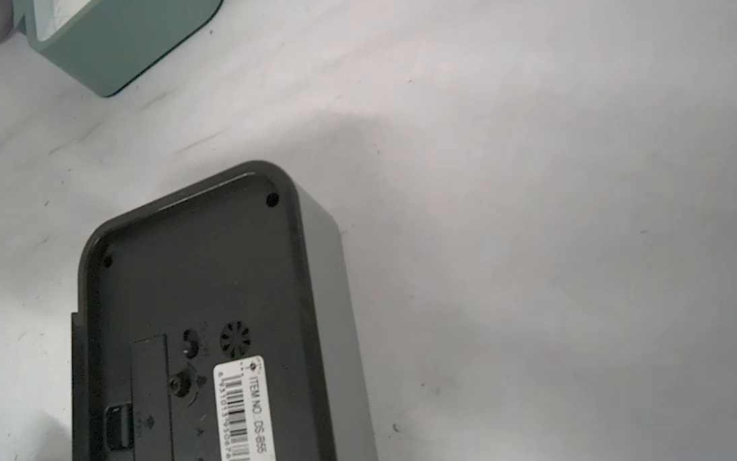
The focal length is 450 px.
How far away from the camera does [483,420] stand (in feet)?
0.484

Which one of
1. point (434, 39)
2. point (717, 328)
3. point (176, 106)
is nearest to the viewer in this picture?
point (717, 328)

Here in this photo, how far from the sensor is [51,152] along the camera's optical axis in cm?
24.7

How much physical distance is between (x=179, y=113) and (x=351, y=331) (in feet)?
0.456

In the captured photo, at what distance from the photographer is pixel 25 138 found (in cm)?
25.8

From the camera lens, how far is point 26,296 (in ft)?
0.735

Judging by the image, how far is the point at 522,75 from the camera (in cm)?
17.5

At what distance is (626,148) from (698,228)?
29 millimetres

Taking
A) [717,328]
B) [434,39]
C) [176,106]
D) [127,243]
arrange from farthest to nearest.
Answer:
1. [176,106]
2. [434,39]
3. [127,243]
4. [717,328]

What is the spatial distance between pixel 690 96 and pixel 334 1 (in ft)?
0.443

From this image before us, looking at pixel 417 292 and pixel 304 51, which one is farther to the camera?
pixel 304 51

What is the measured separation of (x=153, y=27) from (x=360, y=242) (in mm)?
147

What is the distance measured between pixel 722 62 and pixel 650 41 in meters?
0.020

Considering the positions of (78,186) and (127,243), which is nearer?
(127,243)

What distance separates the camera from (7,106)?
27.4 centimetres

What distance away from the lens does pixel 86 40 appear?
21.0 centimetres

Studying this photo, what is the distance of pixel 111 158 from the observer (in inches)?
9.03

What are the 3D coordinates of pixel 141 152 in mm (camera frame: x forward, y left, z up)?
(223, 119, 38)

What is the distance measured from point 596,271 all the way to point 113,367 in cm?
16.9

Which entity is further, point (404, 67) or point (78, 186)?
point (78, 186)

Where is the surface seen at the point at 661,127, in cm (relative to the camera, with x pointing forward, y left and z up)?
(15.8, -8.7, 2.8)

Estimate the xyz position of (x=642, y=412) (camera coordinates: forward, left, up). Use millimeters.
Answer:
(138, -75, -48)

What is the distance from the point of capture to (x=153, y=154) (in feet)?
0.721
